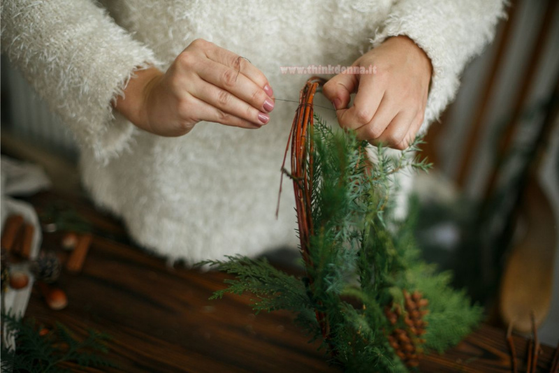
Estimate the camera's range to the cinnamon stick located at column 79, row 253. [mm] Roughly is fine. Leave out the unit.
584
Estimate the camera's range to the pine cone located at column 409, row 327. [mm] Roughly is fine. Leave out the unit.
483
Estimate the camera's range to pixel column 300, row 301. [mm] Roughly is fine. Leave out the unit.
417
